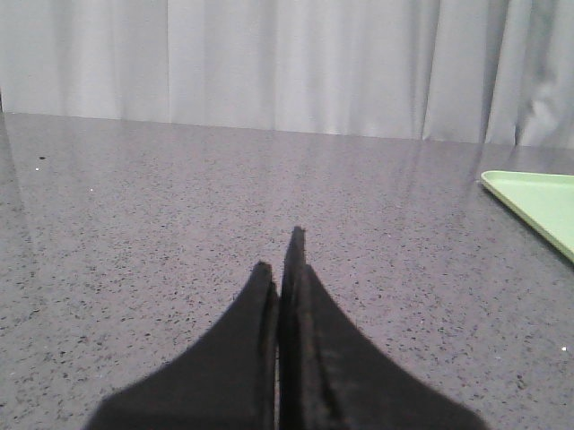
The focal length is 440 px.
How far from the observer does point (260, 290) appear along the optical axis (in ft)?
0.339

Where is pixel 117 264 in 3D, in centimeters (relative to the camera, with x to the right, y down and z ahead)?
(-12.0, 4.9, 31.3)

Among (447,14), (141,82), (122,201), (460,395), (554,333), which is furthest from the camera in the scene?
(141,82)

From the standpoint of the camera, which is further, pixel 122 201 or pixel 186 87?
pixel 186 87

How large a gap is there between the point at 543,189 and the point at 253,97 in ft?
1.471

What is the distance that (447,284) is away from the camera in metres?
0.316

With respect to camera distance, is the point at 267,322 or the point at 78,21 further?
the point at 78,21

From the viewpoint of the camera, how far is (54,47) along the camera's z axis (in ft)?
2.358

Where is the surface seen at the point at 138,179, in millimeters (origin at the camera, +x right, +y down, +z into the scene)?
(-164, -17, 484)

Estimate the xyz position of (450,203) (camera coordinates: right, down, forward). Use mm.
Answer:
(173, 9, 470)

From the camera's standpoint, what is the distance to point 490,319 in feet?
0.919

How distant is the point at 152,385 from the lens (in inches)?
2.44

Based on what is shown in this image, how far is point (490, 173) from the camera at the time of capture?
0.540 metres

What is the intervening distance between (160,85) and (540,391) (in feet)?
2.216

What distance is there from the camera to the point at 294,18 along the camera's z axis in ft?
2.274

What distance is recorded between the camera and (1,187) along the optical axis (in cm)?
43.7

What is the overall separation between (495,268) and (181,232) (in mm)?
252

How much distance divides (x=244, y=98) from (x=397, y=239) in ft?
1.466

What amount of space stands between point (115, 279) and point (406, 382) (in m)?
0.266

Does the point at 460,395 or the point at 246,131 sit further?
the point at 246,131

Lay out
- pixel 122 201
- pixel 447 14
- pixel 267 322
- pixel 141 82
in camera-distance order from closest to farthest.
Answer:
pixel 267 322, pixel 122 201, pixel 447 14, pixel 141 82

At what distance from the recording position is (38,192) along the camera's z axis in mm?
430

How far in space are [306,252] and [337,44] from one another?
46.4 centimetres
